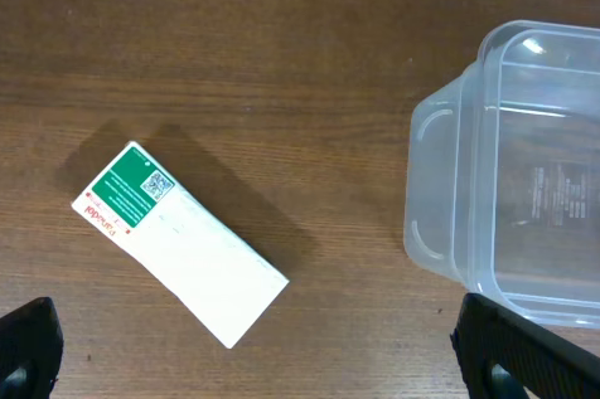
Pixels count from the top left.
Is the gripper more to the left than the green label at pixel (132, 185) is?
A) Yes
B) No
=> B
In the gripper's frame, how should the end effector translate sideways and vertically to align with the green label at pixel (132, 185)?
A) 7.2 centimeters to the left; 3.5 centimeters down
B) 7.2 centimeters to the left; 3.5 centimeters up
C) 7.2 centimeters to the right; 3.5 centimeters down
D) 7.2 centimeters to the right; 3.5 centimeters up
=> A
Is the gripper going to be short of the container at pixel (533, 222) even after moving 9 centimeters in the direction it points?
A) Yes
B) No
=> A
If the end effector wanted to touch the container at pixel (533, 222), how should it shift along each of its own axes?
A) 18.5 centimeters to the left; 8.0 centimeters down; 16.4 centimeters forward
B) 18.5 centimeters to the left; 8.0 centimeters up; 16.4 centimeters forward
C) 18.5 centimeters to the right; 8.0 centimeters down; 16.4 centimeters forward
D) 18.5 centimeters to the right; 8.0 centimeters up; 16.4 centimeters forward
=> C
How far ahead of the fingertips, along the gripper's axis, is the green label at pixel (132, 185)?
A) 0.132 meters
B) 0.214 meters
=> A
